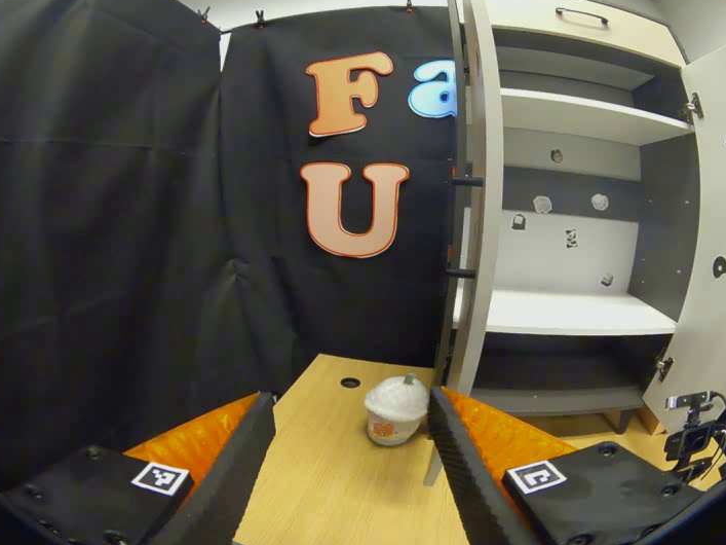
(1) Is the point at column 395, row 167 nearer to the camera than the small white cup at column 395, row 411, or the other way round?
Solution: The small white cup at column 395, row 411
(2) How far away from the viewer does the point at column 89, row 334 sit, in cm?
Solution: 51.2 cm
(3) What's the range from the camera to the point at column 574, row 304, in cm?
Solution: 61.9 cm
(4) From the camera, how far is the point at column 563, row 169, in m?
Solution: 0.666 m
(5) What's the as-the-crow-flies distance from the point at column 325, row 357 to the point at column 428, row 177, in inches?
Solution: 28.5 in
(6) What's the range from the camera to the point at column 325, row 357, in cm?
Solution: 106.5 cm
